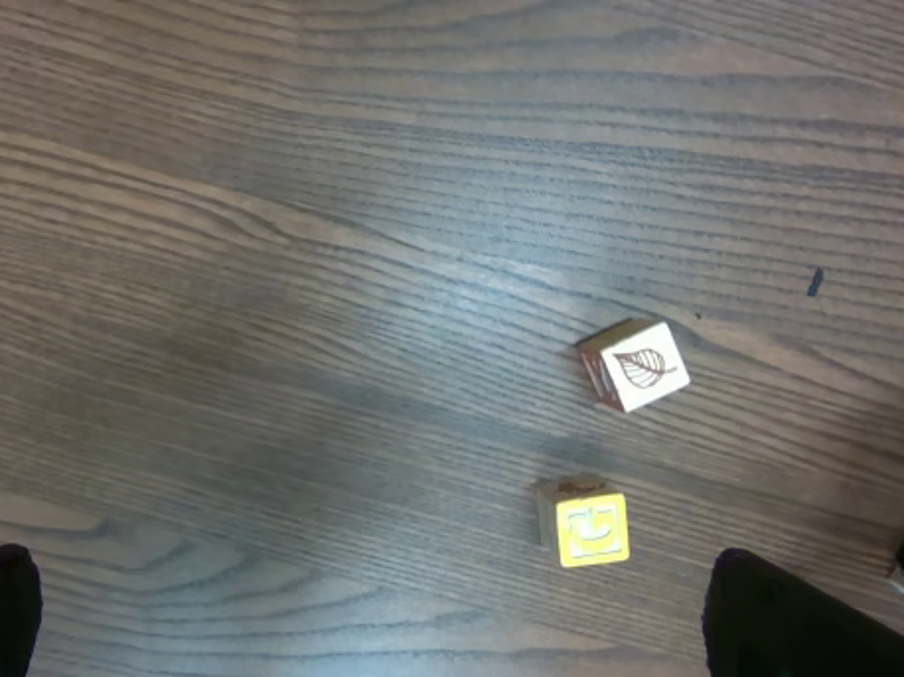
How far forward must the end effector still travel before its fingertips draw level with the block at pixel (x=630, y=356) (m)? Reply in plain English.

Along the tool axis, the block at pixel (x=630, y=356) sits beyond the tool tip by 0.169 meters.

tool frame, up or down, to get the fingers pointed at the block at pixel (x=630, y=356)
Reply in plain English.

For pointing at the block at pixel (x=630, y=356), the required vertical shift in the end effector's frame is down.

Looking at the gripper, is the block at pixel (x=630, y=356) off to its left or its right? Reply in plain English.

Horizontally, the block at pixel (x=630, y=356) is offset from the gripper to the right.

